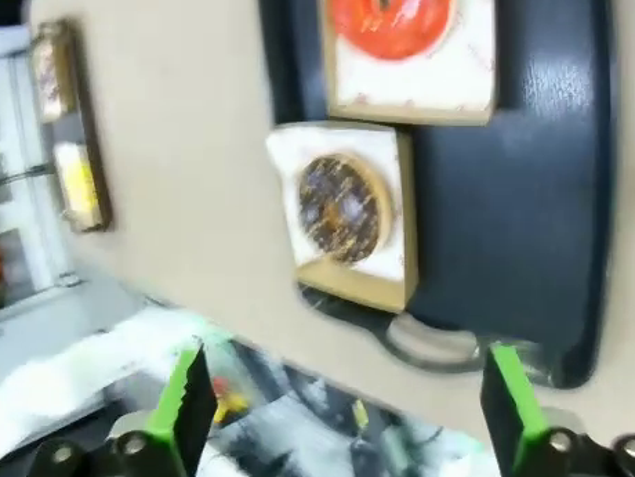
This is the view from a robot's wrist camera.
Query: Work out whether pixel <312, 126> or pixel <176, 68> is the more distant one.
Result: Pixel <176, 68>.
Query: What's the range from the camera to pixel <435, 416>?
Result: 46.2 cm.
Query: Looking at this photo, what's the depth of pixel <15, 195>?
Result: 365.6 cm.
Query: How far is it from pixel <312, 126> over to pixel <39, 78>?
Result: 70.9 cm.
